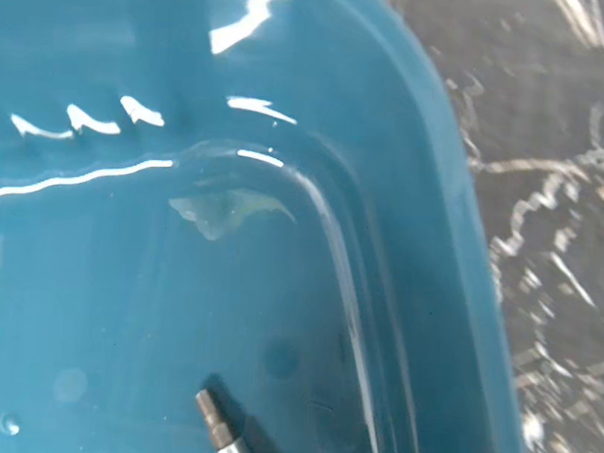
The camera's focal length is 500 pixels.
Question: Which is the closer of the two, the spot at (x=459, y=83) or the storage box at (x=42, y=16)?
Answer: the storage box at (x=42, y=16)

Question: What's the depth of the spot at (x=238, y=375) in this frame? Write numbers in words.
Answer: fifteen centimetres

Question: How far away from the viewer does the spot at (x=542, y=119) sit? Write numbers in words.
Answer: seventeen centimetres

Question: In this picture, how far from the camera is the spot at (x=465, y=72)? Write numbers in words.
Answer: eighteen centimetres

